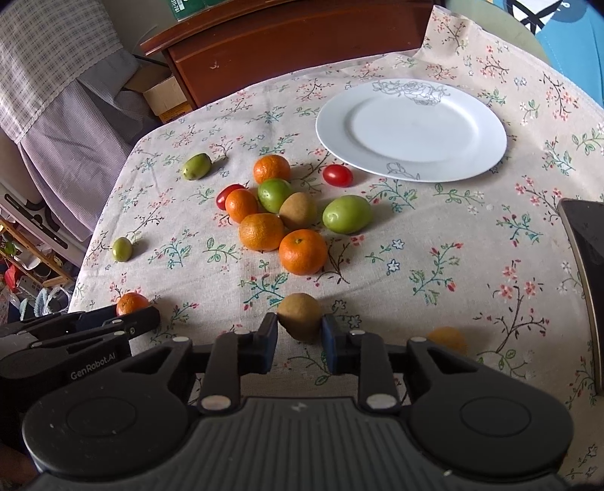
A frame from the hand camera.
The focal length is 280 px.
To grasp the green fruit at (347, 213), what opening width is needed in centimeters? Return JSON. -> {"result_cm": 3.5}
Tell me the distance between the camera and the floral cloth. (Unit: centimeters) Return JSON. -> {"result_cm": 16.8}
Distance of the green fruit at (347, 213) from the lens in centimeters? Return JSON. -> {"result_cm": 19.1}
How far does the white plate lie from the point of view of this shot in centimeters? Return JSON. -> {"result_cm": 25.8}
